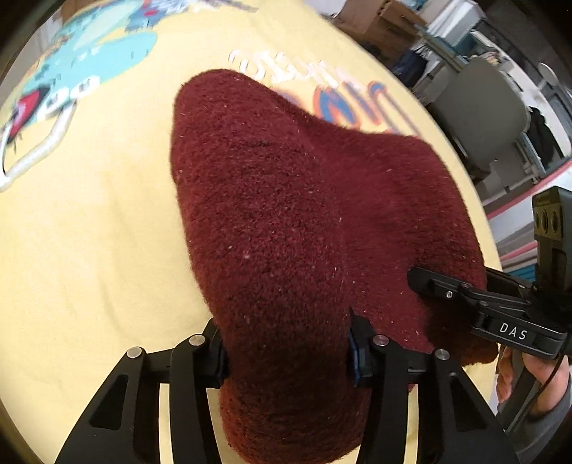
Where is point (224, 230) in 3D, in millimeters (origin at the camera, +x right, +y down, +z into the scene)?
(-25, -4, 85)

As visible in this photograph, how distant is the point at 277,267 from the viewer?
0.078m

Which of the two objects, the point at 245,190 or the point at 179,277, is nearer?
the point at 245,190

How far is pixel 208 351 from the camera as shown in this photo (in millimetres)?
73

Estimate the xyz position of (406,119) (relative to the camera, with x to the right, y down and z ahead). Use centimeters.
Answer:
(24.1, -24.4, 34.9)

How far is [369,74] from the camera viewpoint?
15.48 inches

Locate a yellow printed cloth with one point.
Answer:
(89,232)

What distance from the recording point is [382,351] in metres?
0.068

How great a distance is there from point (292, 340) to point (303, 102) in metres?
0.290

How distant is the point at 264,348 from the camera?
7.1 cm

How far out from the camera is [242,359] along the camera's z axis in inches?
2.81

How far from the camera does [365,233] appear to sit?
18.3 centimetres

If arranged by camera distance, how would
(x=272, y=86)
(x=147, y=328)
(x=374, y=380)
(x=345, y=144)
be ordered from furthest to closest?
(x=272, y=86)
(x=345, y=144)
(x=147, y=328)
(x=374, y=380)

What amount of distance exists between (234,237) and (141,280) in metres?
0.110

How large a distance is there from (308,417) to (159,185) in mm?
195

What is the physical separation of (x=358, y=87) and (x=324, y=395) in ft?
1.500

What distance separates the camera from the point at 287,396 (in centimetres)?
6.8

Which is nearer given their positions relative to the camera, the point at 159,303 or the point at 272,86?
the point at 159,303
